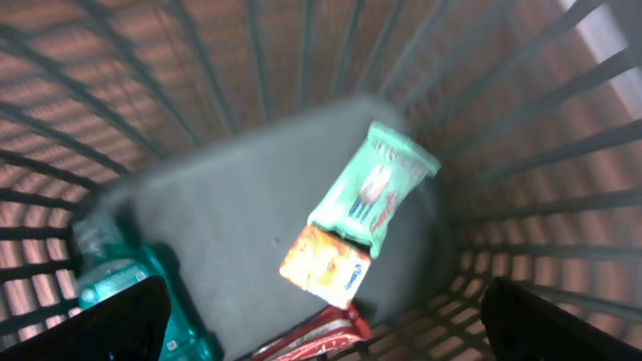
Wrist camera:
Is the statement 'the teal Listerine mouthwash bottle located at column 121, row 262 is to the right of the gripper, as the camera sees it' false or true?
false
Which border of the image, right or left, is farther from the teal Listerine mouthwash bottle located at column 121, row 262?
right
